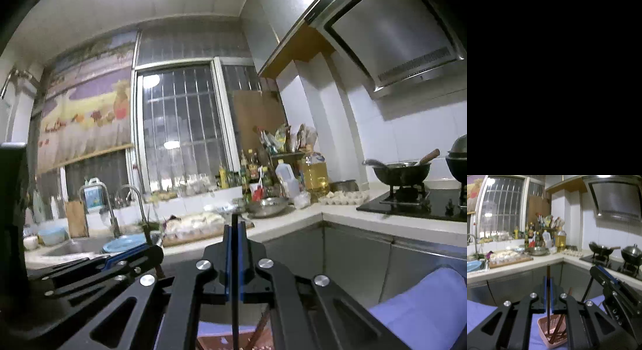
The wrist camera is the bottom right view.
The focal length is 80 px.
the steel bowl near 537,251/the wok near 601,249 closer to camera = wok
depth reading for the white counter near 543,261 (inches) = 28.5
measured distance the wok near 601,249 to the oil bottle near 560,238 (inches) = 21.3
point 532,219 distance from viewpoint (inches) = 44.3
